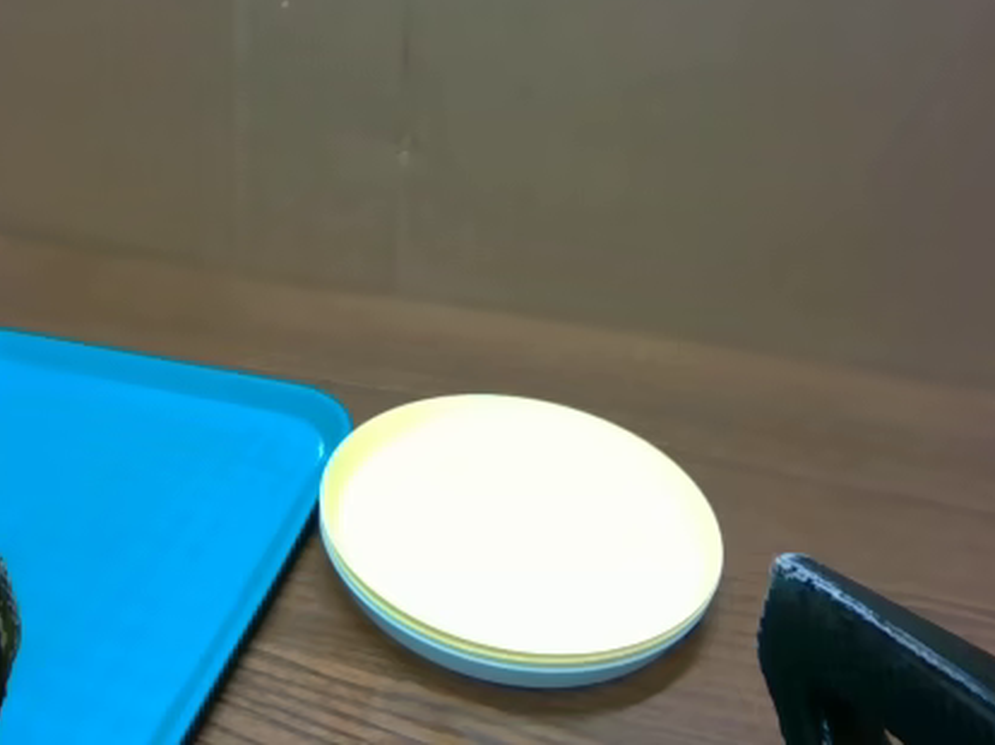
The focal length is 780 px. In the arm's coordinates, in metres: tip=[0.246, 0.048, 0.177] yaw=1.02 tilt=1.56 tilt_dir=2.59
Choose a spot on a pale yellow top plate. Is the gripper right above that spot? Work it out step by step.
Pale yellow top plate: at (525, 527)
Spot straight below the gripper: below the image
Error right in the image ~ 0.075 m
Error up in the image ~ 0.229 m
Image right, in the arm's axes = (cos(yaw), sin(yaw)) = (cos(1.02), sin(1.02)) = (0.523, 0.852)
Image up, in the arm's axes = (-sin(yaw), cos(yaw)) = (-0.852, 0.523)
Move = error right * image right + error up * image up = 0.075 * (0.523, 0.852) + 0.229 * (-0.852, 0.523) = (-0.156, 0.184) m
Target = tip + move = (0.246, 0.048) + (-0.156, 0.184) = (0.090, 0.232) m
Distance to move = sqrt((-0.156)**2 + 0.184**2) = 0.241 m
Lined up (within 0.02 m)? 0.241 >= 0.02, so no
